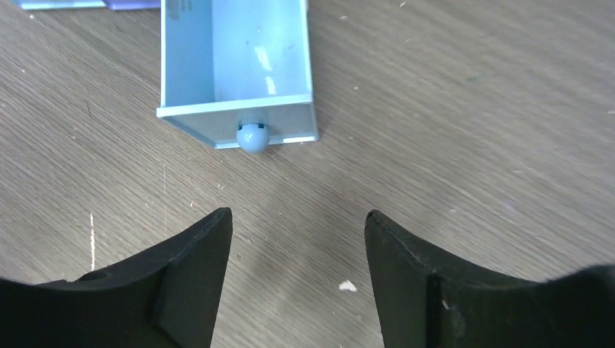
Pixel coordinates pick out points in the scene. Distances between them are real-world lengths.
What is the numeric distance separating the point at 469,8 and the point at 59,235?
32.7cm

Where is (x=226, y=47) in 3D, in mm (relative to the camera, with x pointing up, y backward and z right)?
(91, -237, -59)

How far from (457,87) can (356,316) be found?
6.41 inches

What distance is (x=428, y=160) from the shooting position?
21.5cm

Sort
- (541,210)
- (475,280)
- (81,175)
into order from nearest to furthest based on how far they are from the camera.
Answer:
1. (475,280)
2. (541,210)
3. (81,175)

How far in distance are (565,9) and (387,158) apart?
6.24 inches

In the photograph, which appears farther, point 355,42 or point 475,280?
point 355,42

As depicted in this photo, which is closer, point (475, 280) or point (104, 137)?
point (475, 280)

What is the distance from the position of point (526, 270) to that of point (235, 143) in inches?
7.87

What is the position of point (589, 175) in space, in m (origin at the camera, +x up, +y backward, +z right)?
(-0.001, -0.206, 0.176)

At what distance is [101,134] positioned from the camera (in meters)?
0.236

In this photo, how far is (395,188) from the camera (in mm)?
214

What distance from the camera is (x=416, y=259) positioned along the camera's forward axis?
88 mm

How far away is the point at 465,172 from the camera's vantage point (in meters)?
0.212

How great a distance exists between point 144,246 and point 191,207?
0.042 meters

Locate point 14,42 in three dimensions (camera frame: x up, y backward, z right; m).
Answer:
(0.103, -0.254, -0.229)

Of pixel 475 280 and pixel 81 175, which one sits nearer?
pixel 475 280

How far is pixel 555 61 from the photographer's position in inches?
8.62

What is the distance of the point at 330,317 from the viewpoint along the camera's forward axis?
204 mm

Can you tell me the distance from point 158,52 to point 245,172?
0.115m

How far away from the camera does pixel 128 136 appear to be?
234mm

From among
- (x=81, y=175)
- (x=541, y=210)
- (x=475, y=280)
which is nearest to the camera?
(x=475, y=280)

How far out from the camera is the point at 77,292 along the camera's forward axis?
0.157ft
